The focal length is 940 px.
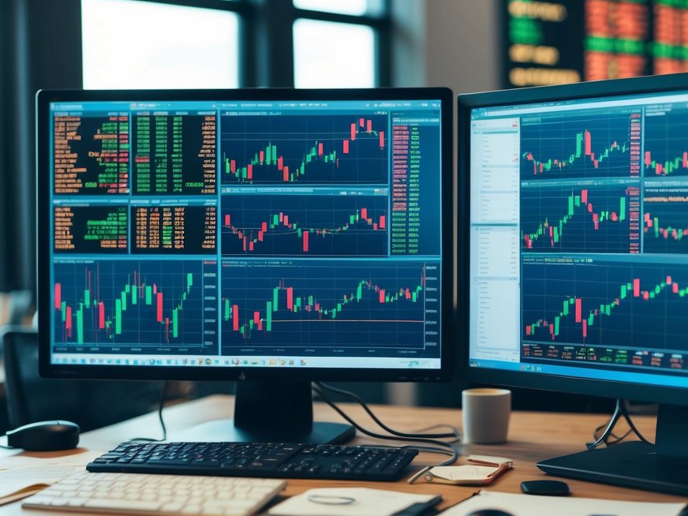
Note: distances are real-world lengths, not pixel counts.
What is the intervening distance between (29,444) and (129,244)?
325 millimetres

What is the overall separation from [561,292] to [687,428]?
9.3 inches

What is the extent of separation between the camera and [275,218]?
4.35ft

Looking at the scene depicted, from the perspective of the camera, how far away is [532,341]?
4.00 feet

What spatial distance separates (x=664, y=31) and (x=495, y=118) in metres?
3.25

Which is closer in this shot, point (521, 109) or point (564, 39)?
point (521, 109)

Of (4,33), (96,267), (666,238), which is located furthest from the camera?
(4,33)

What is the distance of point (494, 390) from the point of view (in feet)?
4.65

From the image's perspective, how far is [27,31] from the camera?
312 centimetres

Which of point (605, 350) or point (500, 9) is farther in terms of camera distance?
point (500, 9)

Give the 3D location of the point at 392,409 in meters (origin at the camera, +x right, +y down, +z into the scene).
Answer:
(0.09, 0.27, 1.64)

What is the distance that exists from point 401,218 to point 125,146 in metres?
0.41

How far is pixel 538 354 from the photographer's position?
1.21 m

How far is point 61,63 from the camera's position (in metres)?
3.17

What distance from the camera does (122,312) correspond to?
1.36m

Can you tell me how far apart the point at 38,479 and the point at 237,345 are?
31 cm

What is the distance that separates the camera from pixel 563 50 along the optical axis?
12.5 ft

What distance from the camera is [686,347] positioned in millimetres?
1077

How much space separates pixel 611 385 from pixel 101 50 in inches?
102

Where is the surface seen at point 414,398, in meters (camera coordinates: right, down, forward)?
(0.16, 0.32, 2.10)

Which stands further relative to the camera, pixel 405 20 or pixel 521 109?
pixel 405 20

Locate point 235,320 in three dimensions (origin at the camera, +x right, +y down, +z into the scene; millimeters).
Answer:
(-152, 89, 1334)

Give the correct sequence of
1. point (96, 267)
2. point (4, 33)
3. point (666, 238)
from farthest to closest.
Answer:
1. point (4, 33)
2. point (96, 267)
3. point (666, 238)
